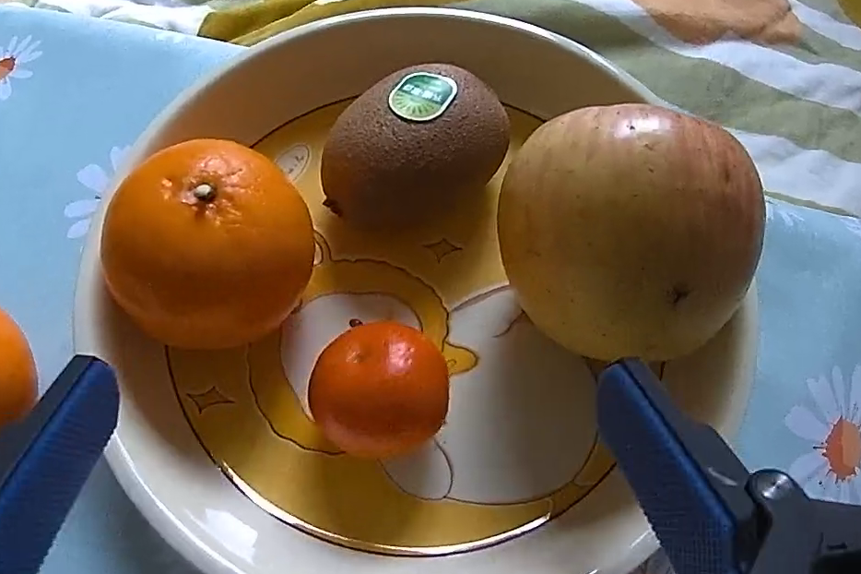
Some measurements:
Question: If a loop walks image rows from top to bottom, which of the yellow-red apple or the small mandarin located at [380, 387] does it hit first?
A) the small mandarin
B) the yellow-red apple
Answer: B)

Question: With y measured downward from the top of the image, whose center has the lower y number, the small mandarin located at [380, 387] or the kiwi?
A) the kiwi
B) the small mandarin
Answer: A)

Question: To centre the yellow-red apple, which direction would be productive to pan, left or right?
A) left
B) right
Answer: B)

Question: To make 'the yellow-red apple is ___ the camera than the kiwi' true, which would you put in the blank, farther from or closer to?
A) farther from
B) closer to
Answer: B)

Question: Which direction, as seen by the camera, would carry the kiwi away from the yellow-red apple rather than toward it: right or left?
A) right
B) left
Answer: B)

